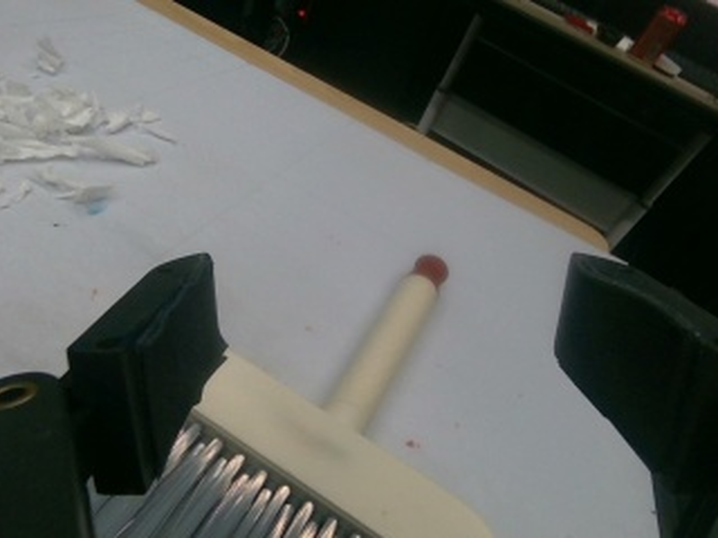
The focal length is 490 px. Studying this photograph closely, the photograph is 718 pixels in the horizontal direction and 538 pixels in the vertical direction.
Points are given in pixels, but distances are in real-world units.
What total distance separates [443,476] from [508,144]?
1607 mm

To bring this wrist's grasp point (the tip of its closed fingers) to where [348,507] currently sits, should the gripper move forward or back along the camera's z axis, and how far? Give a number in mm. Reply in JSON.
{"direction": "forward", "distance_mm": 59}

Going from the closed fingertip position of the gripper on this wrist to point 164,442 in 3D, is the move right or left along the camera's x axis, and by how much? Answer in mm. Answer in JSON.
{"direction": "left", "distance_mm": 35}

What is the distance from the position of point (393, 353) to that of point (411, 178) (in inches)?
8.07

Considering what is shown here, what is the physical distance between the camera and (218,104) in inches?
15.38

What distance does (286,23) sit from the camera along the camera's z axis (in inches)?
72.54

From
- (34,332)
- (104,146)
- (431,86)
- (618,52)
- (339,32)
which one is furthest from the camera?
(339,32)

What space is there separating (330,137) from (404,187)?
7.9 centimetres

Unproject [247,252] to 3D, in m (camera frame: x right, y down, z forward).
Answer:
(-0.063, -0.010, 0.277)

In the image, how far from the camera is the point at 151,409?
6.7cm

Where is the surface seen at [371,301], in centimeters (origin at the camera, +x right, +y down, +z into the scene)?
(0.7, 1.9, 28.6)

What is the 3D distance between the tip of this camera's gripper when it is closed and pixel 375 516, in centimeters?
10.1

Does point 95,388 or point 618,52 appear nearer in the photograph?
point 95,388

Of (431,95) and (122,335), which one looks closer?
(122,335)

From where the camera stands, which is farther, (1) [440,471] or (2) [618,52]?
(2) [618,52]

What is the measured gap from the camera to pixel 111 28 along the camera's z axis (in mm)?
424

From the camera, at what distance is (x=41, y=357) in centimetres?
18.8

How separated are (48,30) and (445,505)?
1.446 ft

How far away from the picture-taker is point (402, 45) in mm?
1714

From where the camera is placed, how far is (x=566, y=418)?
277mm

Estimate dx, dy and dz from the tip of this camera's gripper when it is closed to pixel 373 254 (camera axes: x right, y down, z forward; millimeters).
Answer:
(3, -16, 208)

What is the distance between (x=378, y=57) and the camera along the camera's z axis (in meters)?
1.78

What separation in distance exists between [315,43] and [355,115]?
1557mm

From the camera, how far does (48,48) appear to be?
14.11 inches

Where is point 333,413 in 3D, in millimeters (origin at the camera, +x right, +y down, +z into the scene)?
(-11, 63, 213)

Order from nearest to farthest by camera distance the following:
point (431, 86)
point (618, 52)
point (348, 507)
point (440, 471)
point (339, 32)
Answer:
1. point (348, 507)
2. point (440, 471)
3. point (618, 52)
4. point (431, 86)
5. point (339, 32)

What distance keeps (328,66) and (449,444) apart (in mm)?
1880
